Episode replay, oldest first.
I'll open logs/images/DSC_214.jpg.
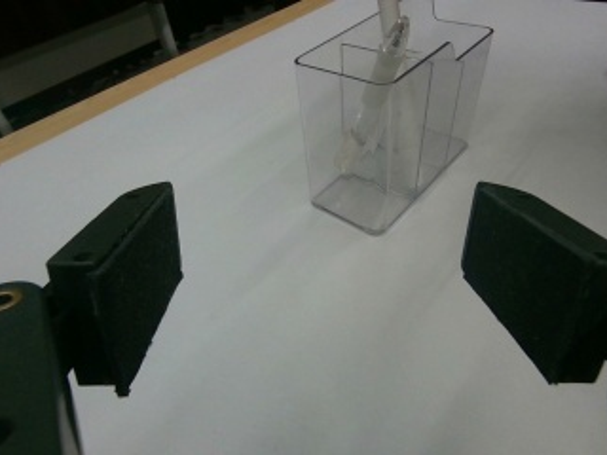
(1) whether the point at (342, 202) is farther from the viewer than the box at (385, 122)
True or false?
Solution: true
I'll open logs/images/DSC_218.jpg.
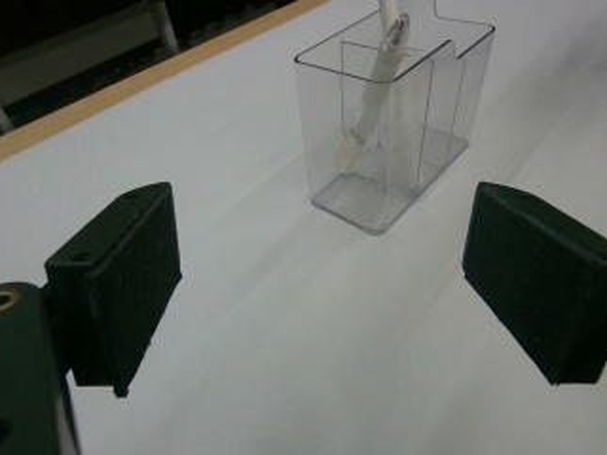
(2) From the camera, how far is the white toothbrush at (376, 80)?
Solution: 19.9 centimetres
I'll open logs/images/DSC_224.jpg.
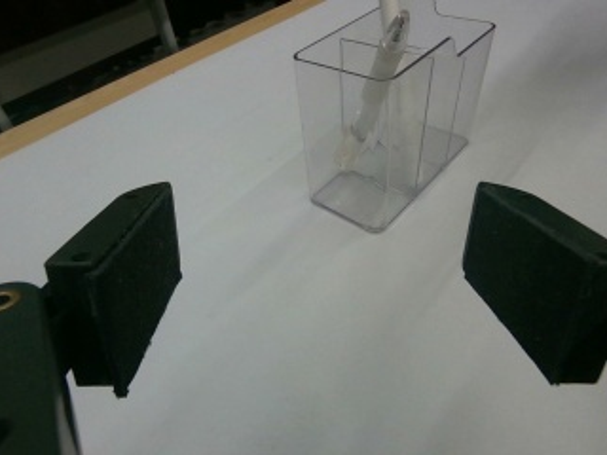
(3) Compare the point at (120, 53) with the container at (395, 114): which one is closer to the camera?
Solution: the container at (395, 114)
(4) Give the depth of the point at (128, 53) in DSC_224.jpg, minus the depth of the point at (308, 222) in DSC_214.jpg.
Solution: 152.2 centimetres
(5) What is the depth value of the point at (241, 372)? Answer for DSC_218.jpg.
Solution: 20.4 centimetres
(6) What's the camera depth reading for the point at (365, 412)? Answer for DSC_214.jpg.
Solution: 18.6 centimetres
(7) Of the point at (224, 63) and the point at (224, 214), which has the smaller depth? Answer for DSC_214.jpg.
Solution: the point at (224, 214)
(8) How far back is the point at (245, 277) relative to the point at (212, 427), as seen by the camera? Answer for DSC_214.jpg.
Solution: 6.3 centimetres
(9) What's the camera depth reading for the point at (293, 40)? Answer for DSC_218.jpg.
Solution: 51.5 centimetres
